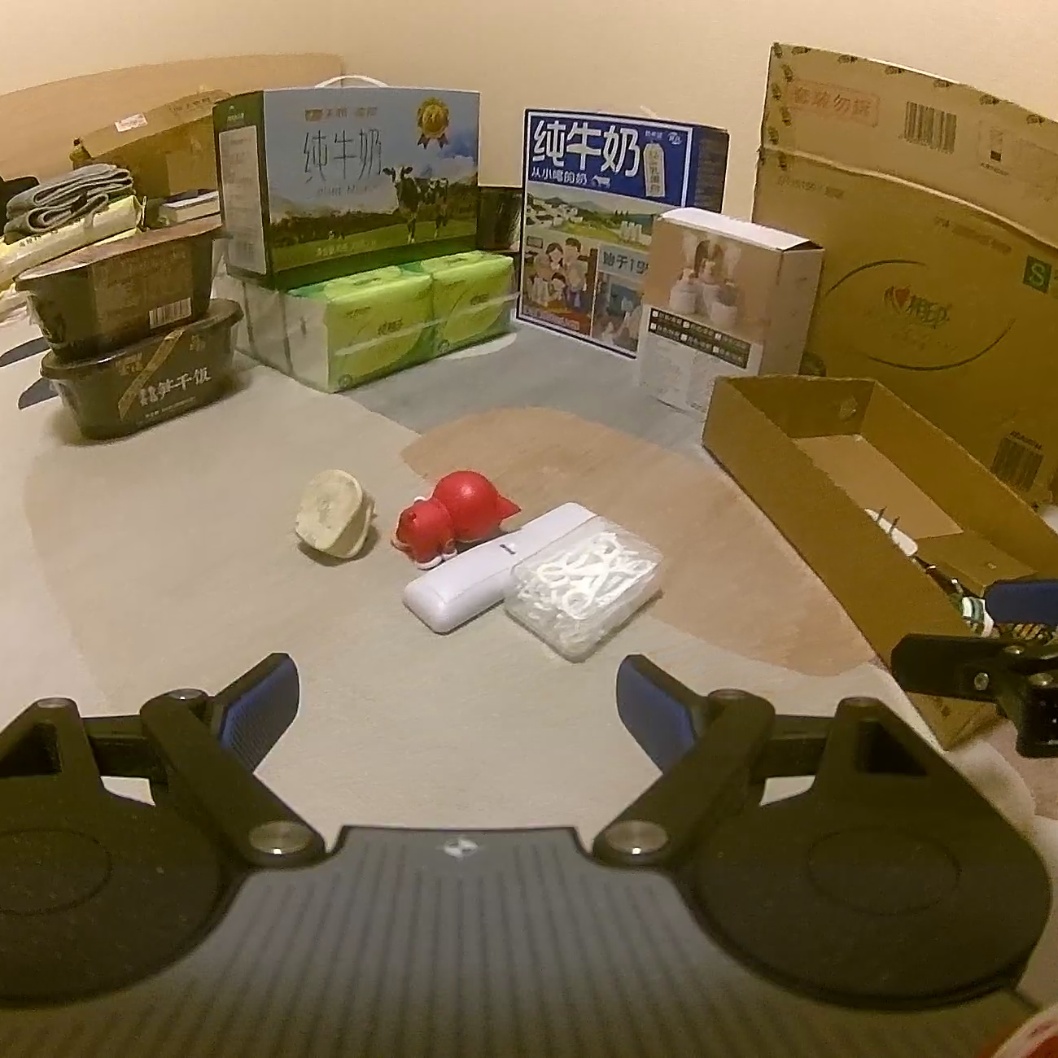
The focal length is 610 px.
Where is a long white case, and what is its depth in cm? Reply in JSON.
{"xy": [476, 574], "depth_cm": 33.5}
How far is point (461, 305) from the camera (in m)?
0.619
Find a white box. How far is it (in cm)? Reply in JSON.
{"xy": [728, 306], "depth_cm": 46.5}
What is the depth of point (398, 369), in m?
0.596
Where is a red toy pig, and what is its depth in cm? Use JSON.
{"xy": [452, 518], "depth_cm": 36.1}
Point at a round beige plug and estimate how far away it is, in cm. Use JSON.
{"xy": [334, 515], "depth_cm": 35.7}
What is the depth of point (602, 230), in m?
0.603
